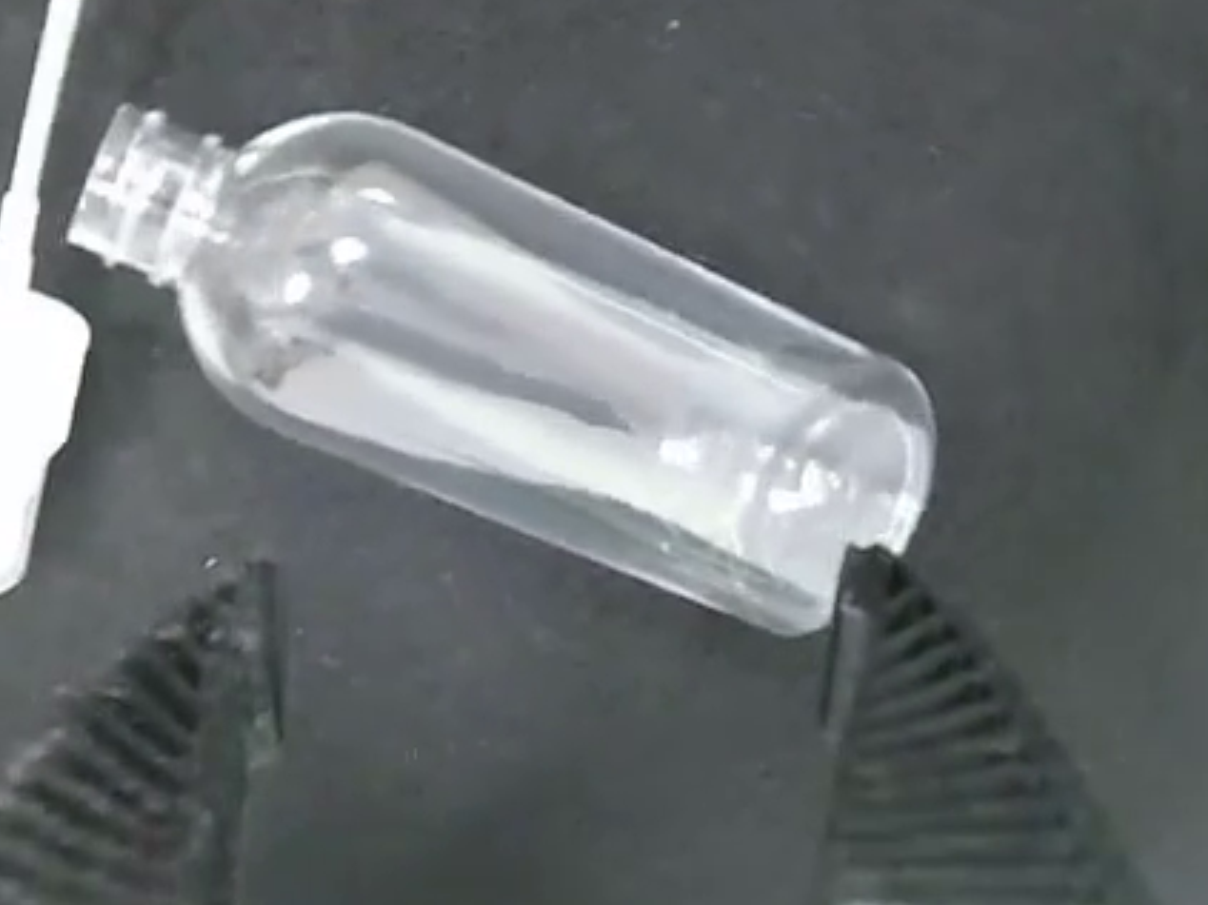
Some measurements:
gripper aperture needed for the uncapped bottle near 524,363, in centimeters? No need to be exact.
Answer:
It measures about 5 cm.
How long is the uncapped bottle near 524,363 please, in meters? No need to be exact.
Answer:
It's about 0.14 m long.
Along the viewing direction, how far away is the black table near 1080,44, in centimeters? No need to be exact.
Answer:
The black table near 1080,44 sits about 19 cm away.
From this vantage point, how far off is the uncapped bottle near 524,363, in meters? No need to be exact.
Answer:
Around 0.19 m.
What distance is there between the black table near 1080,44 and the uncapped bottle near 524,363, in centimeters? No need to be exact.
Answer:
My estimate is 9 cm.
